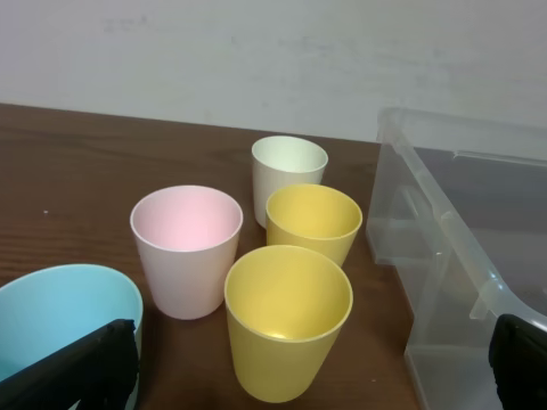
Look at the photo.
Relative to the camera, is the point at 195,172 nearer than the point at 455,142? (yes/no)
No
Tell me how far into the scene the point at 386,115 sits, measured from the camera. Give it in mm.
335 millimeters
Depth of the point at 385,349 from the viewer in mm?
284 millimeters
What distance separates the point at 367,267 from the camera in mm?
360 millimeters
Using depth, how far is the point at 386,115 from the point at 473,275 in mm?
203 millimeters
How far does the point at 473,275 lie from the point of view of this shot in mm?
168 millimeters
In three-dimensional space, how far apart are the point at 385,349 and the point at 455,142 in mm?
223 millimeters
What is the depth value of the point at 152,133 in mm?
548 millimeters
